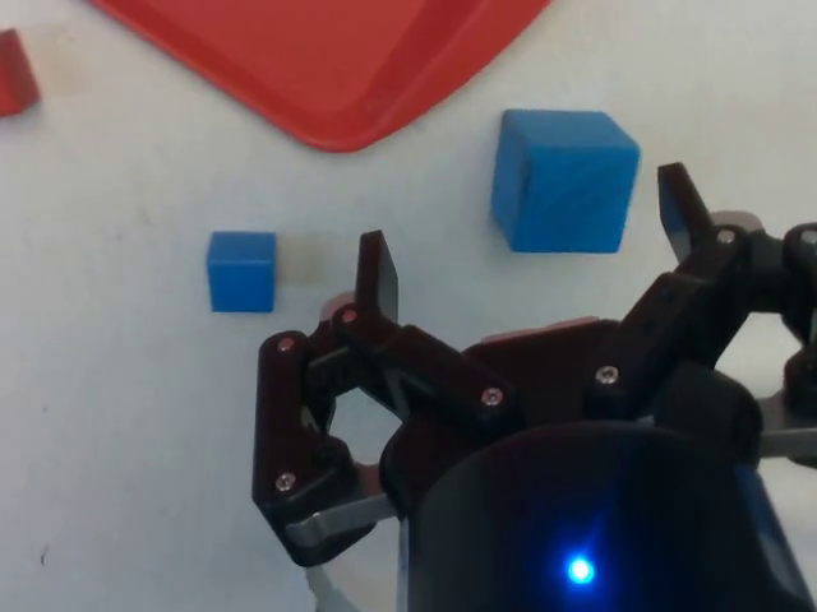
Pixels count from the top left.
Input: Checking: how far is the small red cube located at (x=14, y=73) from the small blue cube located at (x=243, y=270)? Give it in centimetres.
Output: 11.9cm
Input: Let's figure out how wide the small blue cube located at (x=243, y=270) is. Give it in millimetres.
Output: 31mm
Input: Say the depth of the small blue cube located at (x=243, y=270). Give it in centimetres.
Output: 35.3cm
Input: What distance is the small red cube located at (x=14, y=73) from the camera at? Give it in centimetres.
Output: 31.1cm
